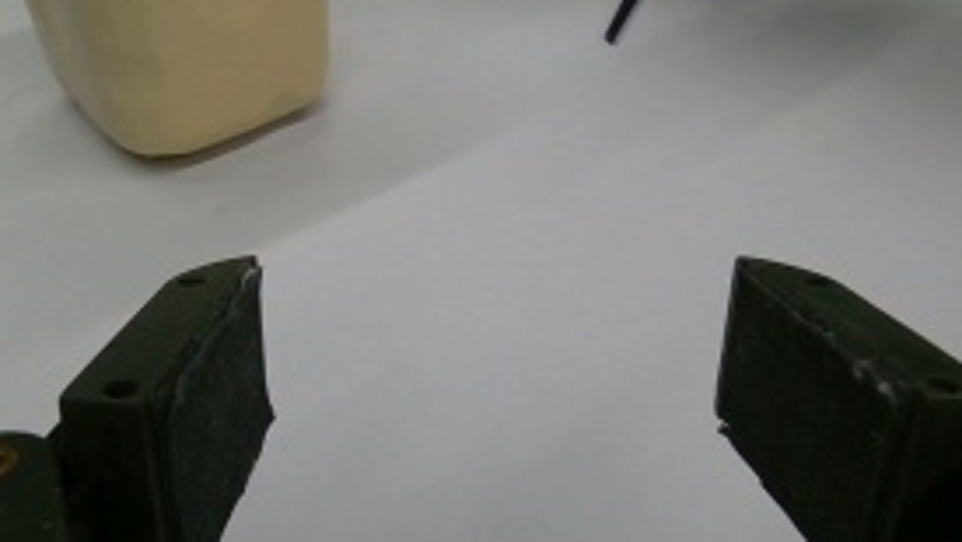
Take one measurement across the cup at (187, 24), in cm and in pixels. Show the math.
Actual size ~ 9.4 cm
Edge pixels: (36, 24), (327, 24)
Apparent size = 327 - 36 = 291 px
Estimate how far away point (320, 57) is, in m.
0.267
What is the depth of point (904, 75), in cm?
33.2
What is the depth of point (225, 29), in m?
0.234
